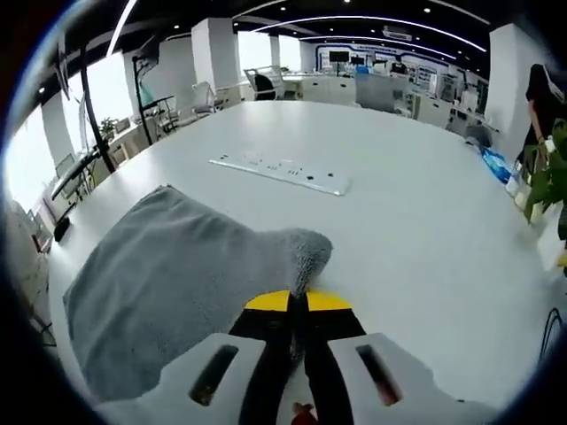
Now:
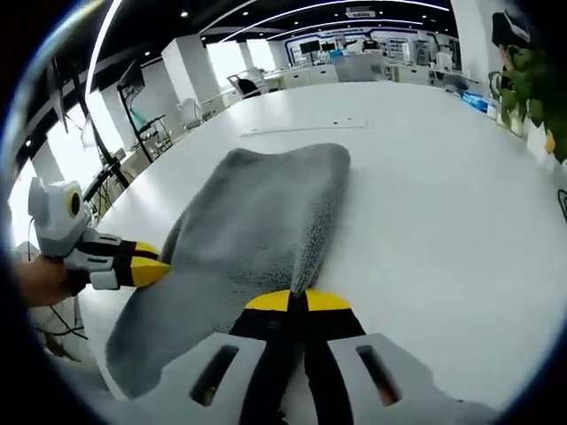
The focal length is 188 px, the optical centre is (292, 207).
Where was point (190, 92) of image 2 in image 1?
[208, 75]
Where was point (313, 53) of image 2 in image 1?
[340, 63]
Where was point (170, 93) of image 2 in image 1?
[190, 72]
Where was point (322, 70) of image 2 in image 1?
[343, 83]
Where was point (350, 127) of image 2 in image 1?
[324, 191]
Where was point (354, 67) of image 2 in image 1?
[376, 89]
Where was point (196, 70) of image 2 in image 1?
[220, 54]
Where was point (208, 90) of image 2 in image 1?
[227, 78]
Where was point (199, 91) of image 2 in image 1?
[218, 77]
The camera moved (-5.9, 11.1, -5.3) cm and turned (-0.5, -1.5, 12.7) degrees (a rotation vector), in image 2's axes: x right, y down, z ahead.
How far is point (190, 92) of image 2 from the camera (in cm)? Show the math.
Match in image 1: (208, 75)
Lens distortion: too large to triangulate
Depth by eye ≈ 321.7 cm
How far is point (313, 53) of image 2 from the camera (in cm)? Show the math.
Match in image 1: (340, 63)
Lens distortion: too large to triangulate
Depth by eye ≈ 419.7 cm
